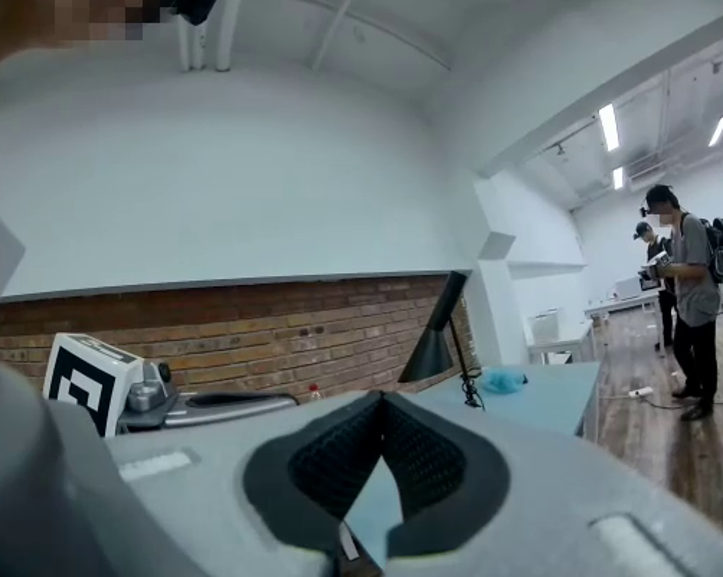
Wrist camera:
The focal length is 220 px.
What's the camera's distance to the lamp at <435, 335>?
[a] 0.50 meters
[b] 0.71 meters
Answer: a
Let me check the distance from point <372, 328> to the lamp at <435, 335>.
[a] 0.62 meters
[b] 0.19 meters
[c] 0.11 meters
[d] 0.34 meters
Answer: a
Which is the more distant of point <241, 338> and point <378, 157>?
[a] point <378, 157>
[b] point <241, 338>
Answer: a
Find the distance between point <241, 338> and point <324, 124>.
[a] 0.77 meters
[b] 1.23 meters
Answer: b
